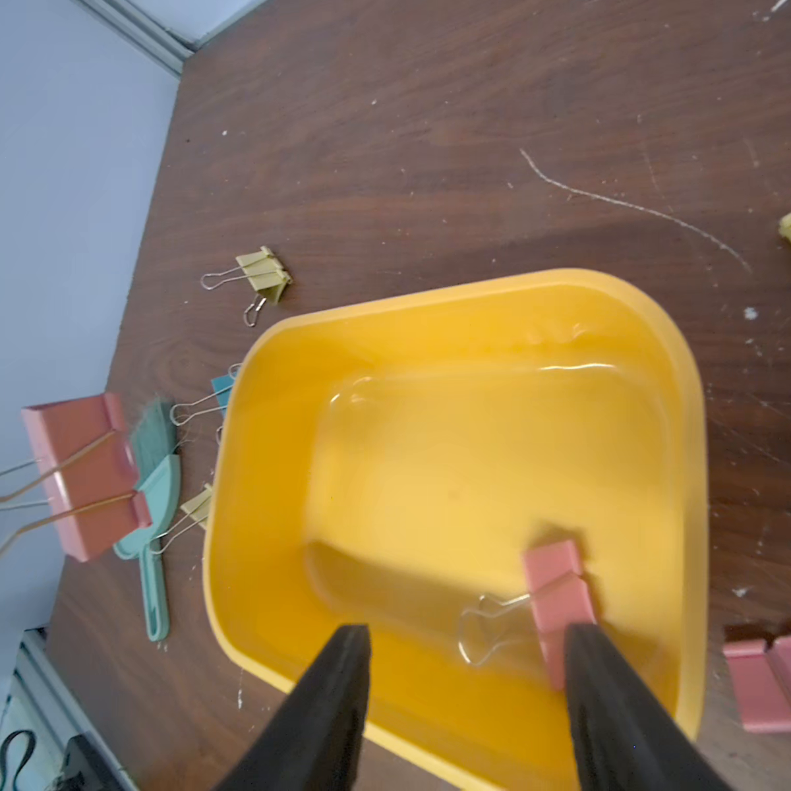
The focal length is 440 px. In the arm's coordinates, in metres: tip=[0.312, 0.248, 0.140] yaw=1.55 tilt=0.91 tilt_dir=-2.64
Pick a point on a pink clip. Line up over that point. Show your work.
Pink clip: at (68, 424)
Where the gripper would land: (590, 599)
Gap right in the picture ≈ -0.135 m
Gap up in the picture ≈ 0.056 m
Picture right, in the arm's axes = (cos(yaw), sin(yaw)) = (cos(1.55), sin(1.55)) = (0.021, 1.000)
Picture up, in the arm's axes = (-sin(yaw), cos(yaw)) = (-1.000, 0.021)
Move = gap right × picture right + gap up × picture up = -0.135 × (0.021, 1.000) + 0.056 × (-1.000, 0.021) = (-0.059, -0.134) m
Goal = tip + move = (0.312, 0.248) + (-0.059, -0.134) = (0.253, 0.114) m
Length of the move = √((-0.059)² + (-0.134)²) = 0.146 m
Lined up before moving (within 0.02 m)? 0.146 ≥ 0.02, so no
